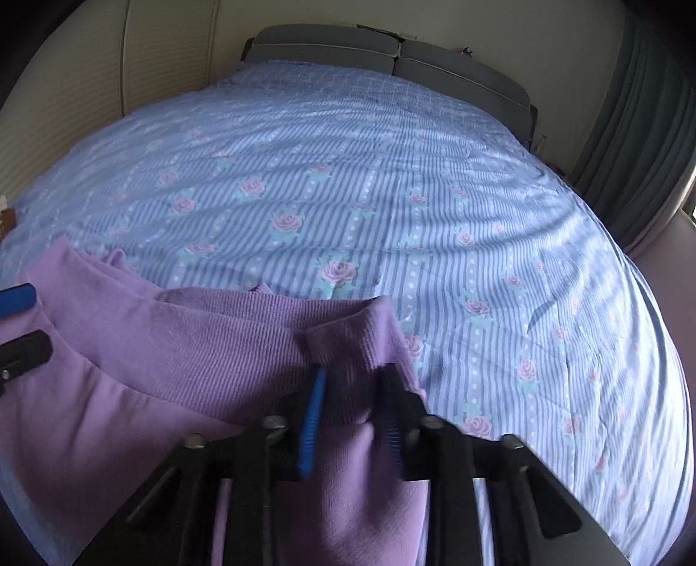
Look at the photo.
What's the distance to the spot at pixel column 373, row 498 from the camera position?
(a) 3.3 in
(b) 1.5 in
(a) 3.3 in
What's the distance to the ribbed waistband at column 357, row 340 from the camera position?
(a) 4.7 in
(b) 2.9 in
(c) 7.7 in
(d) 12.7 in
(a) 4.7 in
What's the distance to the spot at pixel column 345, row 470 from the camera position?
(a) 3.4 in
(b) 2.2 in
(a) 3.4 in
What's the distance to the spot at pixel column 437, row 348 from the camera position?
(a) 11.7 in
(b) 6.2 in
(b) 6.2 in
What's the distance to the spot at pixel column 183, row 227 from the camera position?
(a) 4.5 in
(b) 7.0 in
(b) 7.0 in
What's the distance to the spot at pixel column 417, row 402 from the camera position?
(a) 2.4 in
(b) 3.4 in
(b) 3.4 in
